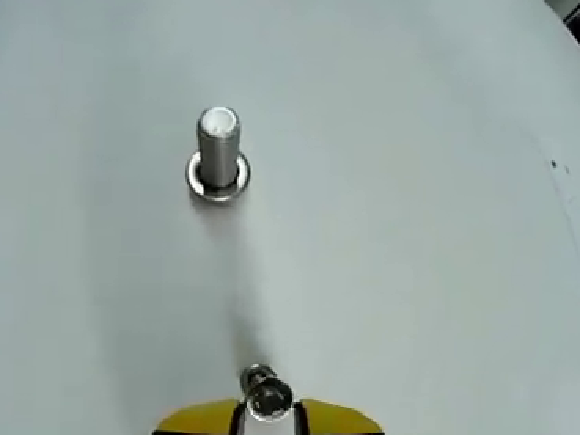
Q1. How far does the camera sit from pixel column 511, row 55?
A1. approx. 351 millimeters

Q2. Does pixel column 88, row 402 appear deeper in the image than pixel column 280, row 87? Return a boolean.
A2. false

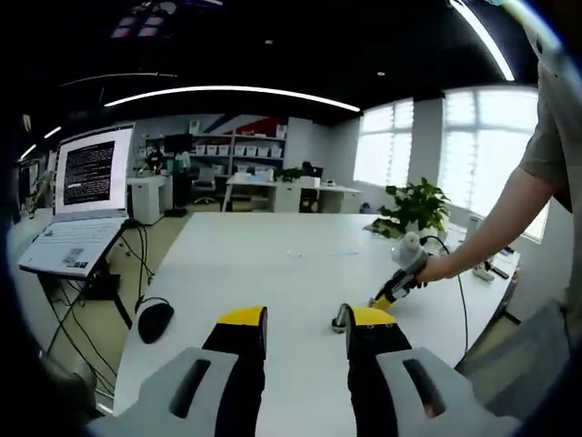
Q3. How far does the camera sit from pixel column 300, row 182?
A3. approx. 3375 millimeters

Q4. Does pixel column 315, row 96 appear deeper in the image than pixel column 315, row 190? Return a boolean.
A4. false

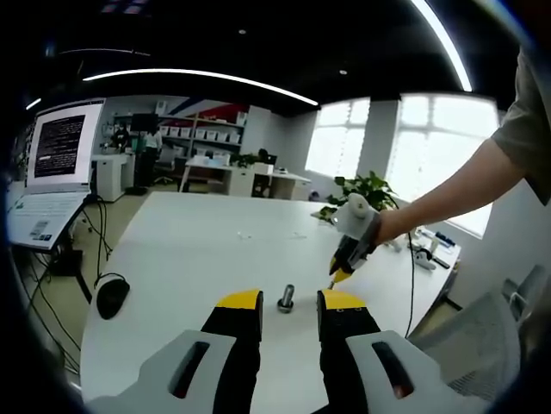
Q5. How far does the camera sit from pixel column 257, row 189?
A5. approx. 4320 millimeters

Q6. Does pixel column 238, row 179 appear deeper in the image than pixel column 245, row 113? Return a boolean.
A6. false

